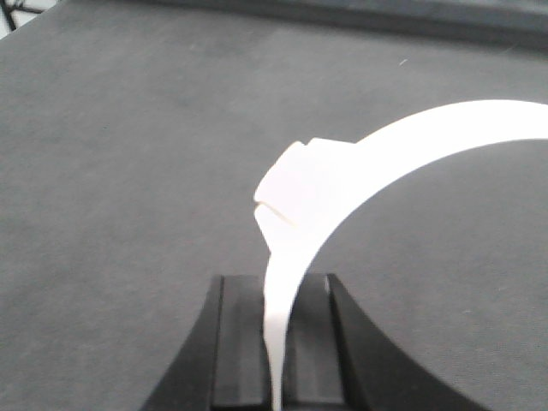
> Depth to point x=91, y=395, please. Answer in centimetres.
35.5 centimetres
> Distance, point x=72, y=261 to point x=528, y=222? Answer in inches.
20.5 inches
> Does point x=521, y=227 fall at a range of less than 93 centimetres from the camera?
yes
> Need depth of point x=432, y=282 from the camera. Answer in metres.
0.444 metres
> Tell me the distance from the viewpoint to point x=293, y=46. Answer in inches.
32.5 inches
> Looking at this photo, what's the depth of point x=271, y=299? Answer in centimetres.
10.2 centimetres
